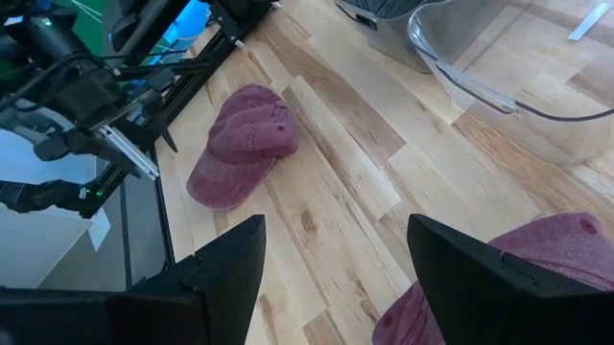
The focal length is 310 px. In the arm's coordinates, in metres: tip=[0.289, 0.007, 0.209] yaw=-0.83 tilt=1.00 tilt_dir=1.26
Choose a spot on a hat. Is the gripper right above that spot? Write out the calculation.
Hat: at (252, 132)
Going straight down, the gripper lands at: (483, 285)
Gap right in the image: about -0.224 m
Gap up in the image: about 0.202 m
Image right, in the arm's axes = (cos(yaw), sin(yaw)) = (cos(-0.83), sin(-0.83)) = (0.675, -0.738)
Image up, in the arm's axes = (-sin(yaw), cos(yaw)) = (0.738, 0.675)
Move = gap right * image right + gap up * image up = -0.224 * (0.675, -0.738) + 0.202 * (0.738, 0.675) = (-0.002, 0.302) m
New position = tip + move = (0.289, 0.007) + (-0.002, 0.302) = (0.287, 0.309) m
Distance to move = sqrt((-0.002)^2 + 0.302^2) = 0.302 m
Lined up (within 0.02 m)? 0.302 >= 0.02, so no
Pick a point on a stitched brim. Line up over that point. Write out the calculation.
Stitched brim: at (223, 182)
Going straight down, the gripper lands at: (483, 285)
Gap right in the image: about -0.306 m
Gap up in the image: about 0.159 m
Image right, in the arm's axes = (cos(yaw), sin(yaw)) = (cos(-0.83), sin(-0.83)) = (0.675, -0.738)
Image up, in the arm's axes = (-sin(yaw), cos(yaw)) = (0.738, 0.675)
Move = gap right * image right + gap up * image up = -0.306 * (0.675, -0.738) + 0.159 * (0.738, 0.675) = (-0.089, 0.333) m
New position = tip + move = (0.289, 0.007) + (-0.089, 0.333) = (0.200, 0.340) m
Distance to move = sqrt((-0.089)^2 + 0.333^2) = 0.345 m
Lined up already (within 0.02 m)? 0.345 >= 0.02, so no
